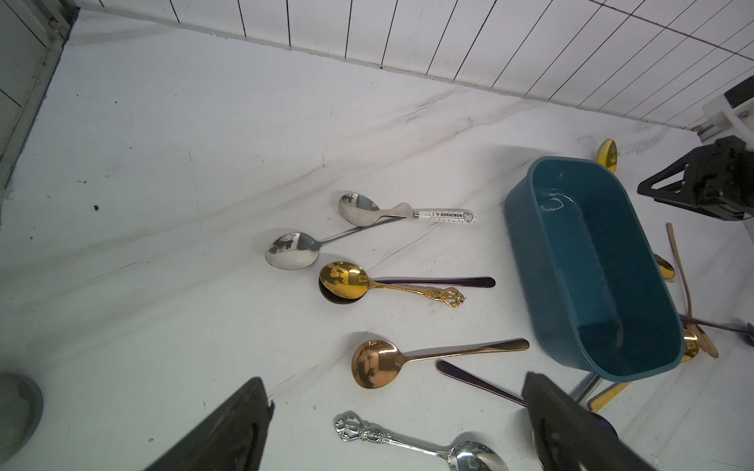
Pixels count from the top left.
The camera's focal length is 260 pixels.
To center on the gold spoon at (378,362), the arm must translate left.
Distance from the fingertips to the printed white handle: 26.5 centimetres.
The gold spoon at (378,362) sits 24.8 centimetres from the camera.
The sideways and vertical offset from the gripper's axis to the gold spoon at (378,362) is 1.1 centimetres to the left and 12.3 centimetres down.
